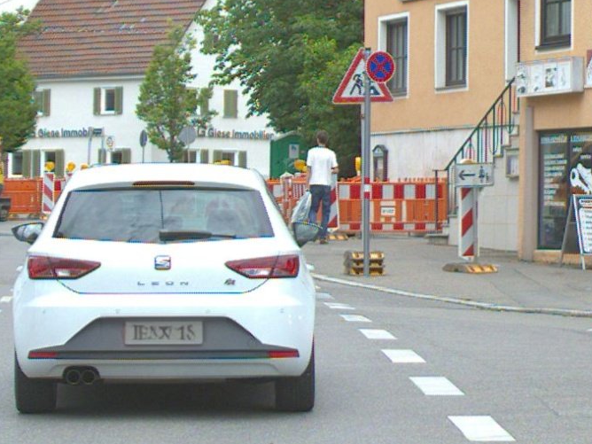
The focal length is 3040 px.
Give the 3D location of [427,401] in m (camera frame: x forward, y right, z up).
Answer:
(18.60, 0.80, -1.09)

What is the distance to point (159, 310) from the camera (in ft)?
53.9

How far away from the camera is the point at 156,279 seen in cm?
1652

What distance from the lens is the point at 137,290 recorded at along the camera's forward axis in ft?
54.1

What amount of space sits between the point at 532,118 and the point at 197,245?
121ft

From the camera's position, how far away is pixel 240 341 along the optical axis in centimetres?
1627

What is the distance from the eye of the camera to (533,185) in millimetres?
49251

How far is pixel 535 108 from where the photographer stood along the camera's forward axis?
52951 mm

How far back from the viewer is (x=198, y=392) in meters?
16.7

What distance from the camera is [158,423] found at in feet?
55.8

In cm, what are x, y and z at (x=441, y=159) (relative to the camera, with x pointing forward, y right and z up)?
(5696, 273, 116)

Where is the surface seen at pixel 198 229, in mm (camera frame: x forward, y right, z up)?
(16590, -532, -43)

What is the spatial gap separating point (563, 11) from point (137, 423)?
28615 millimetres

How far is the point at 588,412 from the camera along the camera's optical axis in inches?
697
